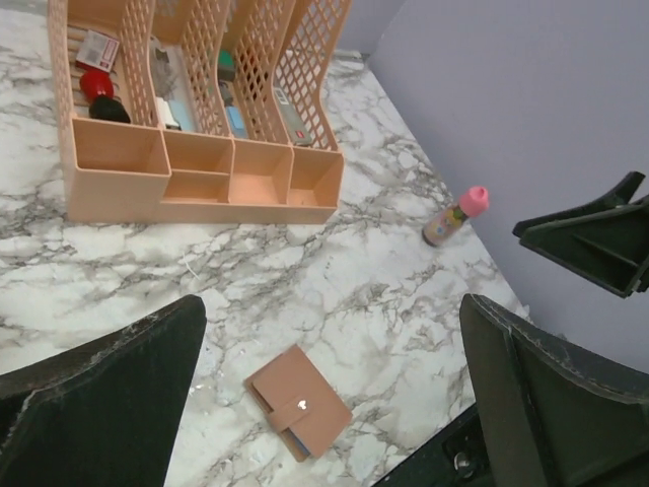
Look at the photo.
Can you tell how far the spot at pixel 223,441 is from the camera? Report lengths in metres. 0.430 m
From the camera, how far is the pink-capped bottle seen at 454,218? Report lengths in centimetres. 70.6 cm
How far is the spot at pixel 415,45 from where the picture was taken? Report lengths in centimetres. 92.2 cm
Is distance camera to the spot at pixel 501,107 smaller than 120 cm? yes
